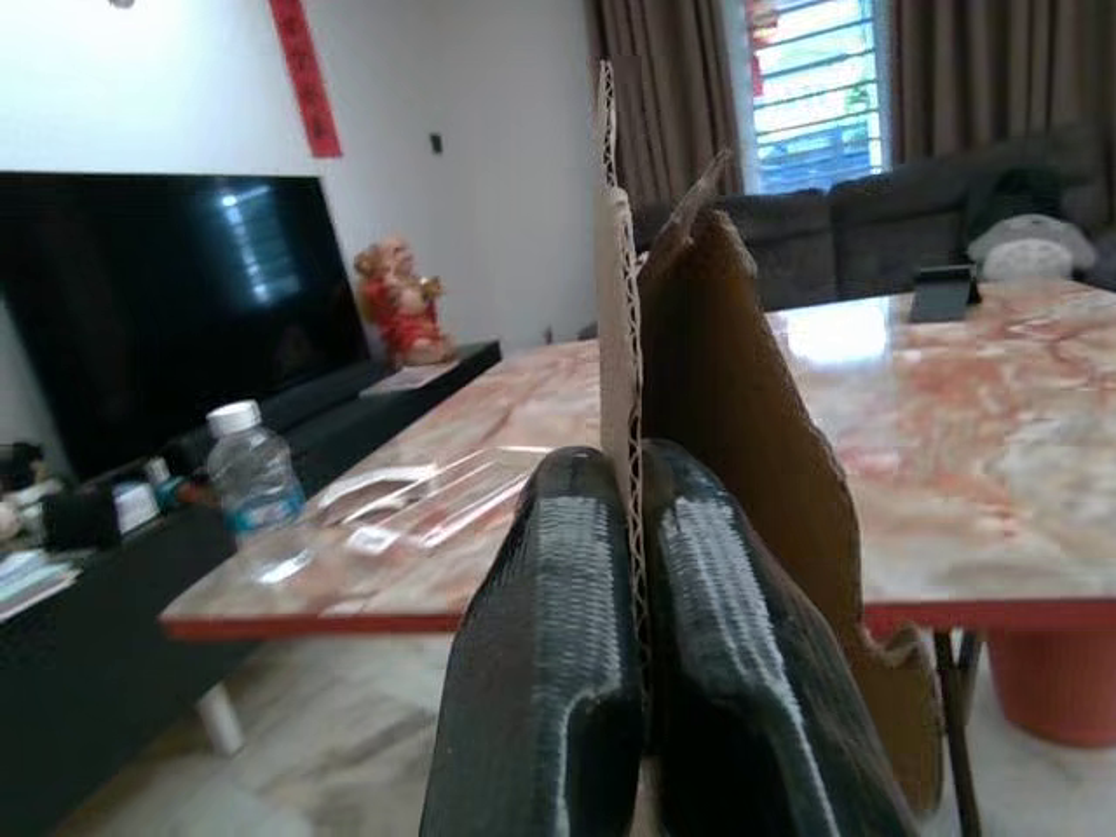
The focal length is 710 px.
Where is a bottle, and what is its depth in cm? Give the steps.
Location: (250, 469)
Edges: (227, 405), (290, 575)
Apparent span = √((290 - 227)² + (575 - 405)²) = 181 px
Actual span ≈ 13.3 cm
Depth = focal length · actual span / apparent span = 710 · 13.3 / 181 = 52.2 cm
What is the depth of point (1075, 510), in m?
0.405
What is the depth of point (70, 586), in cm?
104.6
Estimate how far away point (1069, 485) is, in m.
0.432
